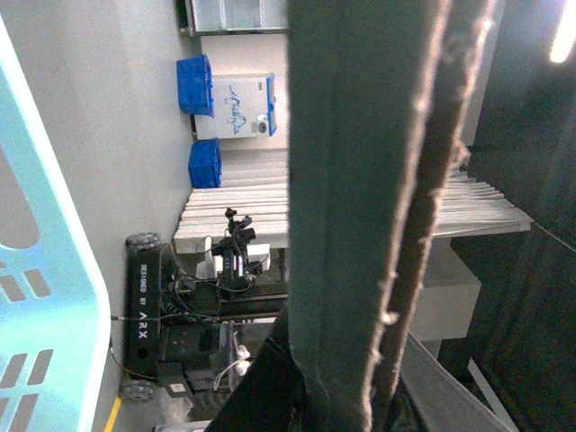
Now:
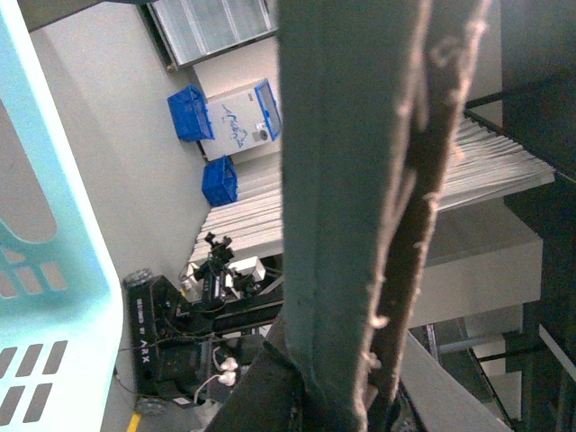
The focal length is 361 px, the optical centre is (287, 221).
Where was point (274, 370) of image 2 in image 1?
on the gripper
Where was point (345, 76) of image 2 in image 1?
on the gripper
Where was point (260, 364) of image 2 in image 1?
on the gripper
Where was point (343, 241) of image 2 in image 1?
on the gripper
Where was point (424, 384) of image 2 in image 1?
on the gripper
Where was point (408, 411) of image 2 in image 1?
on the gripper
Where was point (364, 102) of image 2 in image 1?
on the gripper
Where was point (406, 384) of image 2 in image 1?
on the gripper
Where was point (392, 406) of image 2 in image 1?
on the gripper
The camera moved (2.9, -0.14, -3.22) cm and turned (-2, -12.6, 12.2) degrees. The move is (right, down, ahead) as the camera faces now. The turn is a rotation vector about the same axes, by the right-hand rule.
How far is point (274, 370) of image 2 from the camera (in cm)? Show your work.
Same point in image 1: it moves with the camera, so can't triangulate
Depth ≈ 7.3 cm
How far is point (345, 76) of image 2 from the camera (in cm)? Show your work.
Same point in image 1: it moves with the camera, so can't triangulate
Depth ≈ 4.8 cm
